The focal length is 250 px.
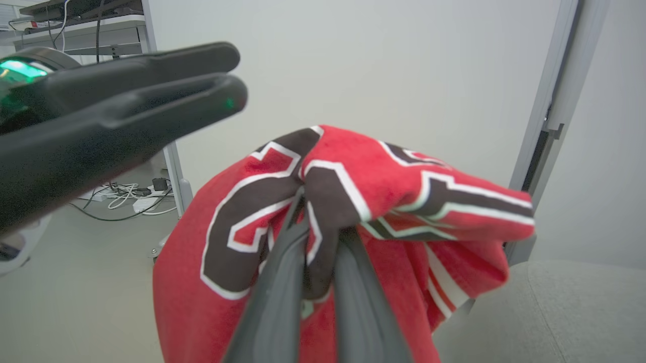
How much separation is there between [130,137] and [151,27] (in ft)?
2.802

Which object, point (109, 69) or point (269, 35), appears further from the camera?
point (269, 35)

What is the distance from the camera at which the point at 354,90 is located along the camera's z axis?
584 mm

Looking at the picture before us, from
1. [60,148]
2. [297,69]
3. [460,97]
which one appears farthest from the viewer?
[297,69]

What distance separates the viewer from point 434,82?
1.737 ft

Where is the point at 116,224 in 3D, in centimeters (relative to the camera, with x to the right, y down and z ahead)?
(-86.3, 18.5, 102.1)

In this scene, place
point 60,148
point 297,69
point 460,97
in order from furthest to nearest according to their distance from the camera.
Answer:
point 297,69
point 460,97
point 60,148

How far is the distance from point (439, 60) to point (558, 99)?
25.5 centimetres

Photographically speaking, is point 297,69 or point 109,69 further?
point 297,69

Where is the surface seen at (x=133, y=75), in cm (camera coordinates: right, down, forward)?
(-6.4, -3.6, 8.2)

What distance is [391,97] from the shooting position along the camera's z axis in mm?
566

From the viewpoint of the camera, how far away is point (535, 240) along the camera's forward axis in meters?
0.592

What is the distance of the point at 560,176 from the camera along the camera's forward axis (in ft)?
1.720

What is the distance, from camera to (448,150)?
22.69 inches

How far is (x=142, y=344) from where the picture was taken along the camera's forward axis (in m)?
0.570

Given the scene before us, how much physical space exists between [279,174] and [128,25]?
45.25 inches

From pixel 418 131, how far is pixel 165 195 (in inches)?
47.88

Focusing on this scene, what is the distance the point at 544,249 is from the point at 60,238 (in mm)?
1636

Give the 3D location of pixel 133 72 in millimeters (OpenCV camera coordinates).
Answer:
(-64, -37, 82)

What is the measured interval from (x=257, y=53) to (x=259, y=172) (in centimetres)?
63.1

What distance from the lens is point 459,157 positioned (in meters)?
0.575

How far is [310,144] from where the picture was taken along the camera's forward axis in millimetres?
89
